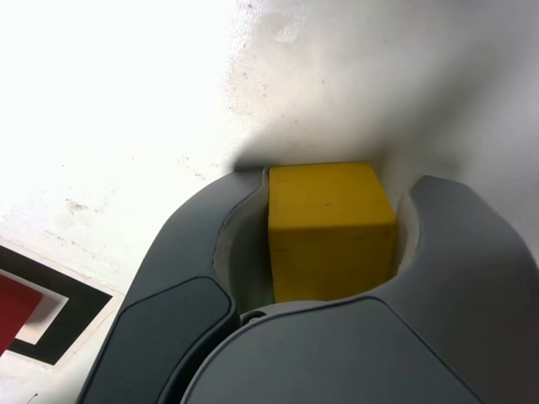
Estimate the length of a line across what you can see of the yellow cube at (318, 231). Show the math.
Actual size ≈ 3.9 cm
Endpoints: (268, 234), (396, 228)
Apparent size = √((396 - 268)² + (234 - 228)²) = 128 px
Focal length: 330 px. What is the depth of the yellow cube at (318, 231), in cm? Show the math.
Depth = focal length × actual size / apparent size = 330 × 3.9 / 128 = 10.1 cm
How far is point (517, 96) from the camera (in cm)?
11.5
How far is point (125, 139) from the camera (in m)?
0.128
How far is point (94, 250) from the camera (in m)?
0.162
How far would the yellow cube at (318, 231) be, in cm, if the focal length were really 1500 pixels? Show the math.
Depth = focal length × actual size / apparent size = 1500 × 3.9 / 128 = 45.7 cm
